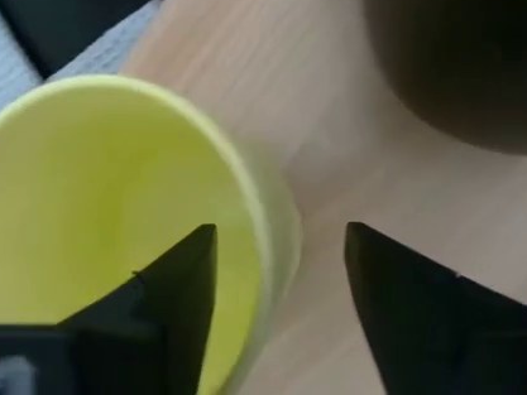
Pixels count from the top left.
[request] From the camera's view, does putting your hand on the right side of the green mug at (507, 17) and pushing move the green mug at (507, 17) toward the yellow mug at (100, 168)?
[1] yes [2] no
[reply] [1]
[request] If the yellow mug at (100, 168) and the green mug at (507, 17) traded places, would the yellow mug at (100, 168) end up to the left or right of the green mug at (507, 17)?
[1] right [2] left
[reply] [1]
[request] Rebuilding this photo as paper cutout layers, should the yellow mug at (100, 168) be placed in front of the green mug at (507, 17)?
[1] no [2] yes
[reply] [1]
